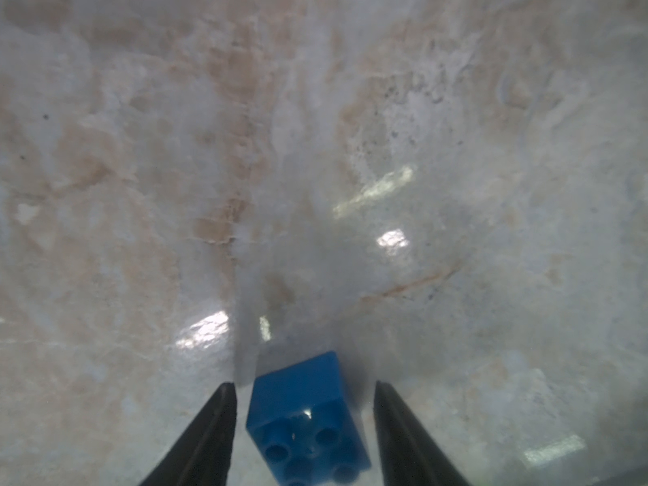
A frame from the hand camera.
If I'm looking through this camera, how far away is pixel (546, 196)?
[A] 12.2 cm
[B] 4.3 cm
[C] 8.6 cm
[D] 6.1 cm
C
Is the blue brick @ (306, 416) out past 3.3 cm from the camera?
[A] Yes
[B] No
A
Measure the straight-line distance from pixel (366, 76) to the blue brick @ (306, 416).
[A] 9.2 cm
[B] 52.2 cm
[C] 16.4 cm
[D] 29.3 cm
A
distance from camera to pixel (601, 64)?
[A] 14.0 cm
[B] 7.6 cm
[C] 25.7 cm
[D] 47.3 cm
B
For my depth test, please say which of pixel (366, 76) and pixel (465, 411) is the farther object.
[A] pixel (366, 76)
[B] pixel (465, 411)
B
the depth at pixel (161, 418)?
[A] 10.3 cm
[B] 36.2 cm
[C] 15.6 cm
[D] 23.8 cm
A
If I'm looking through this camera, how far away is pixel (315, 296)?
[A] 9.1 cm
[B] 5.2 cm
[C] 2.9 cm
A
distance from camera to pixel (403, 226)?
[A] 2.0 cm
[B] 8.6 cm
[C] 4.1 cm
[D] 18.0 cm
B
